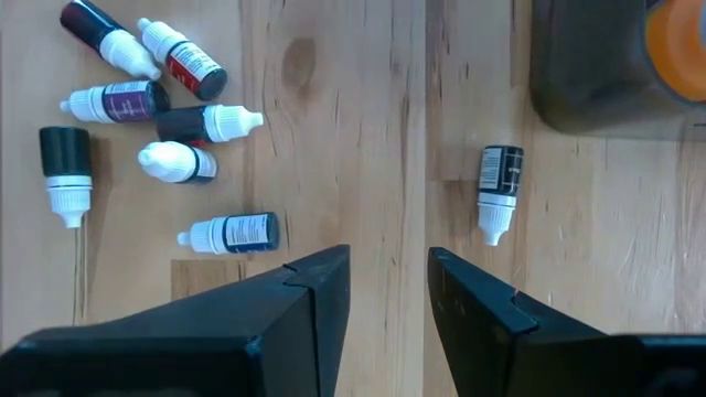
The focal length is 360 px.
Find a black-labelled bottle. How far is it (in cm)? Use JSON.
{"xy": [64, 141], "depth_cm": 17.1}
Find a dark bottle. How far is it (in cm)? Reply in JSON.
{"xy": [619, 53], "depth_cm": 11.5}
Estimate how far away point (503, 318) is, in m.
0.06
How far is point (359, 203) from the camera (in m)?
0.19
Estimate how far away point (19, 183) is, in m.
0.18
